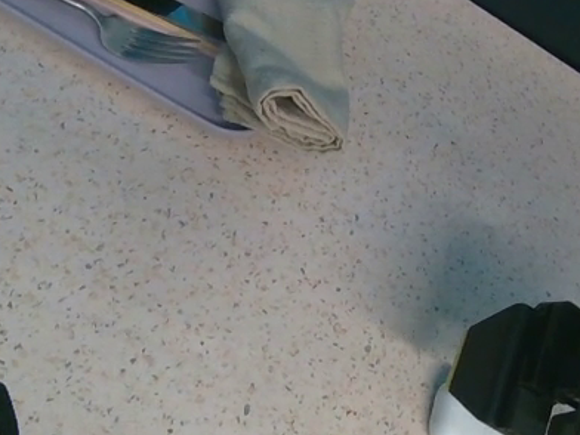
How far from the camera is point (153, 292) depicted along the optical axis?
302mm

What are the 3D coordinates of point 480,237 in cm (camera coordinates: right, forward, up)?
(13.9, 42.2, -1.5)

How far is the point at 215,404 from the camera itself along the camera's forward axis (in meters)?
0.30

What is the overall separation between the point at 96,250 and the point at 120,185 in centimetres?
4.0

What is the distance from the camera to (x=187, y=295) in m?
0.31

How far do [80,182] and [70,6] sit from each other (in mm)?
110

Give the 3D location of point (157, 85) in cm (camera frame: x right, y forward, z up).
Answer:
(-7.9, 34.2, 7.9)

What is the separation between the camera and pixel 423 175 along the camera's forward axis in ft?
1.38

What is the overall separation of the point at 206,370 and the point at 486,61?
1.202 ft

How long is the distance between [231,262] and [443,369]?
153 mm

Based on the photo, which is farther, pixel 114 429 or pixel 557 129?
pixel 557 129

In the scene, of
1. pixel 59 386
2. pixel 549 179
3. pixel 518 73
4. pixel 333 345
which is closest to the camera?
pixel 59 386

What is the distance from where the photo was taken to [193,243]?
1.055 feet

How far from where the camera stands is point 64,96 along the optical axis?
31.8cm

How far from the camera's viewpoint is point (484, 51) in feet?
1.66

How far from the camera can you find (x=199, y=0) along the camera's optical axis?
374 millimetres

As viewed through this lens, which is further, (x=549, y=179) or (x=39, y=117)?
(x=549, y=179)

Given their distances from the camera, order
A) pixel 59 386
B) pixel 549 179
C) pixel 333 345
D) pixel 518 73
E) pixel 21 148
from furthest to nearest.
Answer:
pixel 518 73 → pixel 549 179 → pixel 333 345 → pixel 21 148 → pixel 59 386

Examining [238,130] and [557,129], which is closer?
[238,130]

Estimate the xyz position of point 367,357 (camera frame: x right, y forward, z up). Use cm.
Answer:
(4.6, 34.5, -8.3)

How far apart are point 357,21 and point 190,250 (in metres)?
0.24

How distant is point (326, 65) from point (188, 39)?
87 mm

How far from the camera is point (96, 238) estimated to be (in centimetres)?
29.9
